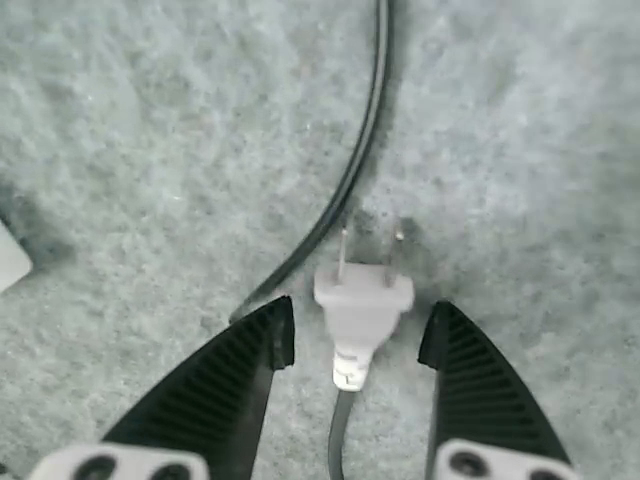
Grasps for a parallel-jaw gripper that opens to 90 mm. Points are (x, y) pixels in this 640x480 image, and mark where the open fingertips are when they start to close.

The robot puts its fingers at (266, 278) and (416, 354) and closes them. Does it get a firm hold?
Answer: Yes

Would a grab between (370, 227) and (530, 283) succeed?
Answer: No

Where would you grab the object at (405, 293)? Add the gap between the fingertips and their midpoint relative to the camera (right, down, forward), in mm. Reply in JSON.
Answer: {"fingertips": [[267, 289], [421, 342]], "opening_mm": 46, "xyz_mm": [4, 21, 124]}

